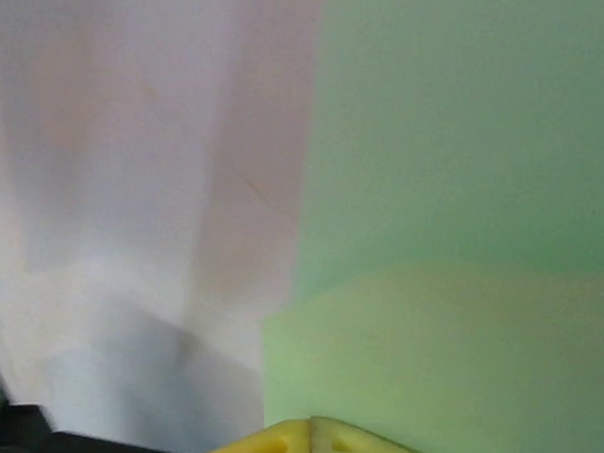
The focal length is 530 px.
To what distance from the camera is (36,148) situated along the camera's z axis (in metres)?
0.205

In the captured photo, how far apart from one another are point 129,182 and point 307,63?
3.09 inches

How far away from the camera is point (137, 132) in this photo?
144 millimetres

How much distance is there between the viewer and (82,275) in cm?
19.3

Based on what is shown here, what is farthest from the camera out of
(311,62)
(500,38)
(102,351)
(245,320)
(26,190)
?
(26,190)

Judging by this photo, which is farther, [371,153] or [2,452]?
[2,452]

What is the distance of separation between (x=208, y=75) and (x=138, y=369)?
4.00 inches

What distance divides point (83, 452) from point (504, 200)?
0.107 metres

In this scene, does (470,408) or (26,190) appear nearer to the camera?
(470,408)

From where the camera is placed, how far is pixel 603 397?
0.217 feet

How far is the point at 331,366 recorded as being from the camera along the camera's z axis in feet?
0.337

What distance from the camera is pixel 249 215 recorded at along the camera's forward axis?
11.4 cm

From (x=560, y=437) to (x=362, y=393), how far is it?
0.036 meters

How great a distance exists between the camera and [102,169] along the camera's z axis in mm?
165

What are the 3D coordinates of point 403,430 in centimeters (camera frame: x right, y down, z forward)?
(1.8, 3.6, 9.2)

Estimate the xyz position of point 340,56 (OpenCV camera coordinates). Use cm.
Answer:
(0.6, -2.8, 8.9)

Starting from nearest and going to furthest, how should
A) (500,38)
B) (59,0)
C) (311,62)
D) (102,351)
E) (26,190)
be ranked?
(500,38) → (311,62) → (59,0) → (102,351) → (26,190)

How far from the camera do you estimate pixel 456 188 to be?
0.254 feet

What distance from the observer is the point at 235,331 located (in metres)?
0.125

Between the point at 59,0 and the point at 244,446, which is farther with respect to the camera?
the point at 59,0

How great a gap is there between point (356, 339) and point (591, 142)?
52 mm

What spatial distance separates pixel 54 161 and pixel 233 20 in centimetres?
11.6

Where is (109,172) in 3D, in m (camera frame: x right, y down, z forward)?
(-0.059, -0.016, 0.161)
